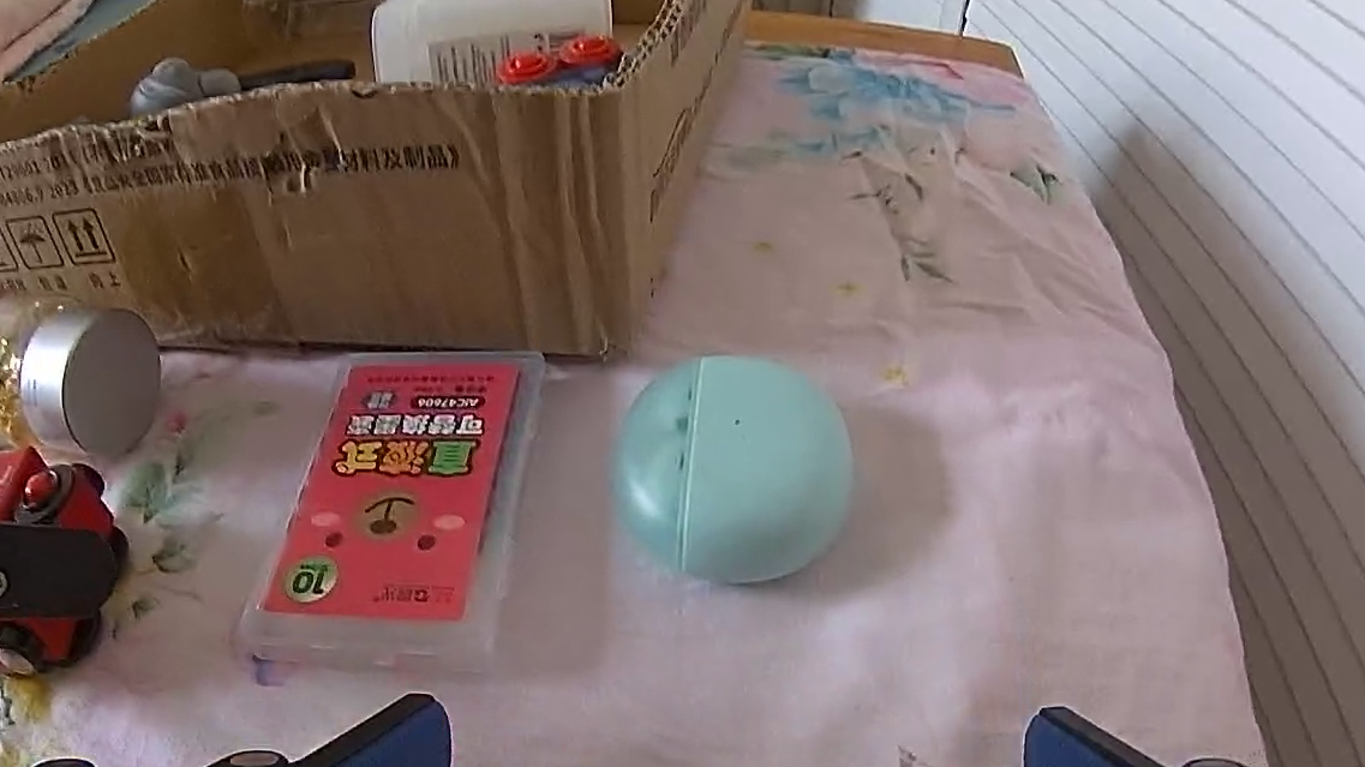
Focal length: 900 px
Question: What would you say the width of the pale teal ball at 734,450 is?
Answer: Just about 2.0in.

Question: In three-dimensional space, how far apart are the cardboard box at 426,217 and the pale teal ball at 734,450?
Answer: Roughly 3.6in.

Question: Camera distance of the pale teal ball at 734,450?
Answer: About 7.2in.

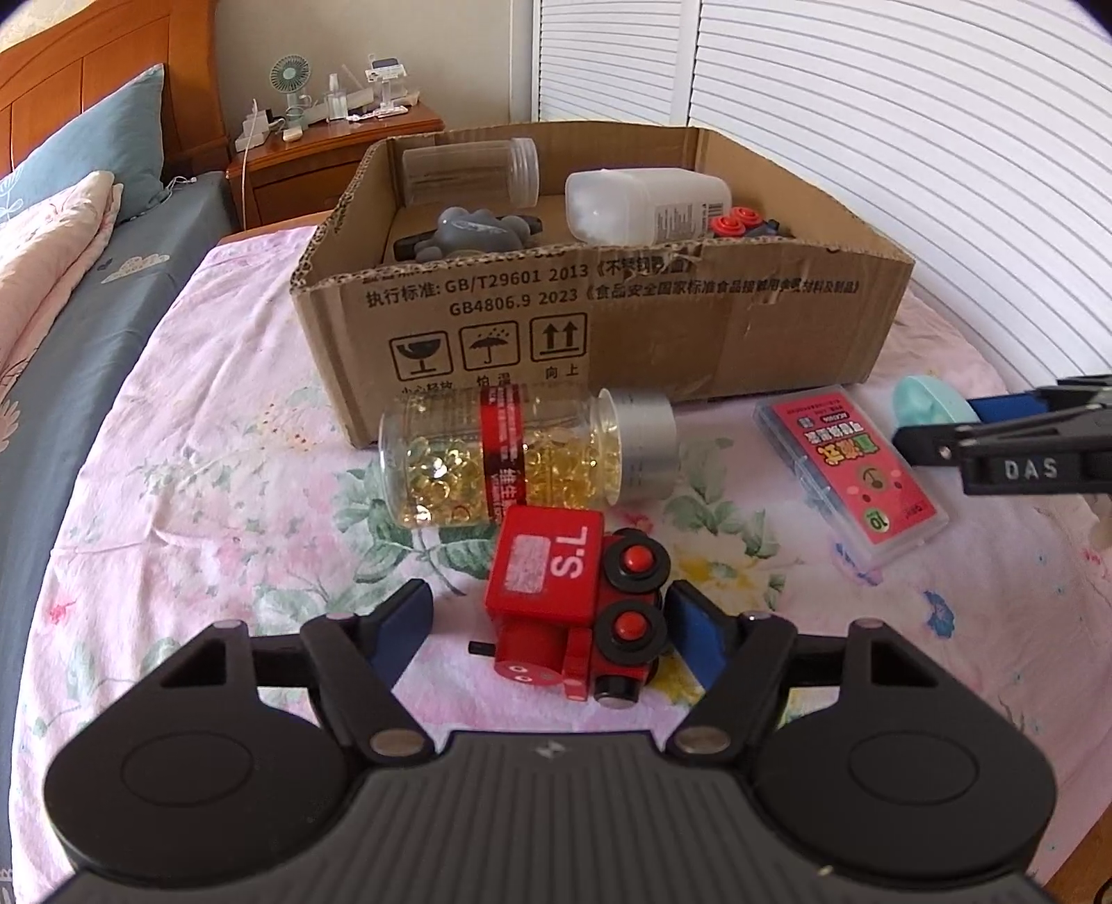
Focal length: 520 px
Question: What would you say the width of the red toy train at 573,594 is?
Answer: Just about 1.8in.

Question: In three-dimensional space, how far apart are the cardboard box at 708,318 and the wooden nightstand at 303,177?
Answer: Roughly 41.0in.

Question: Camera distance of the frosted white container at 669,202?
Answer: About 10.0in.

